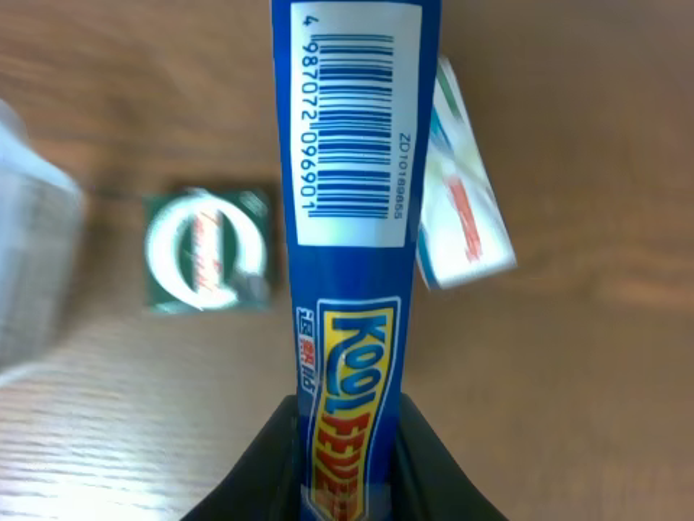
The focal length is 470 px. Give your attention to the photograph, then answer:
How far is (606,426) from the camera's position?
0.297 metres

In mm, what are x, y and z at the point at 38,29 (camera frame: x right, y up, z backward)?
(-176, 131, -263)

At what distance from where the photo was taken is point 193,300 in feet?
0.793

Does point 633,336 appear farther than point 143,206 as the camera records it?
Yes

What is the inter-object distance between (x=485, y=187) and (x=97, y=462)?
26.3 cm

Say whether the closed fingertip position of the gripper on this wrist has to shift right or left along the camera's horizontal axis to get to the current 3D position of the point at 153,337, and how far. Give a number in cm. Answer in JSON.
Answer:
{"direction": "left", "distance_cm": 10.8}

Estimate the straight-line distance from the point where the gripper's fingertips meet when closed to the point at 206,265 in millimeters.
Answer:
169

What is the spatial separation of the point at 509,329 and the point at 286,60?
26.3 centimetres

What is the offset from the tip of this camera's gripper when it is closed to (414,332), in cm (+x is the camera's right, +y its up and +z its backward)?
(4.1, -0.9, -18.8)

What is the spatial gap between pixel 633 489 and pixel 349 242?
330 millimetres

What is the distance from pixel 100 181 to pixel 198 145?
2.29 inches

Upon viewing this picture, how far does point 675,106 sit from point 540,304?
0.172 m

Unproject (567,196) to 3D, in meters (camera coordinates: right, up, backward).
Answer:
(0.143, 0.042, -0.304)

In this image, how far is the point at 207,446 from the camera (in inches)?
10.31

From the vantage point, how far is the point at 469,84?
0.299 meters

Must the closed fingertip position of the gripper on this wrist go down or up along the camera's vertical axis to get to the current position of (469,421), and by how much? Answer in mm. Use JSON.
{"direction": "down", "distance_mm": 63}

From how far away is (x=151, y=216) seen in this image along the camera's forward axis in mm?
243

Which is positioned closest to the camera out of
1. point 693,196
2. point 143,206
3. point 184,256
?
point 184,256

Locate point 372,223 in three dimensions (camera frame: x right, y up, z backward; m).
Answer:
(0.003, 0.005, -0.065)

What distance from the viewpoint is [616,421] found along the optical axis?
0.978ft

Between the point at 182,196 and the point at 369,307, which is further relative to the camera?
the point at 182,196

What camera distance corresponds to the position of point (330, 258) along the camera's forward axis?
0.066m

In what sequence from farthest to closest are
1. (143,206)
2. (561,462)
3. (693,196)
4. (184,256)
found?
(693,196) → (561,462) → (143,206) → (184,256)

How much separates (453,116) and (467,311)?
0.382 feet

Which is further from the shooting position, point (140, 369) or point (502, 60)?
point (502, 60)

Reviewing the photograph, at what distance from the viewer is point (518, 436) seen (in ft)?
0.945

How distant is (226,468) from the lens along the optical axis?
0.263 meters
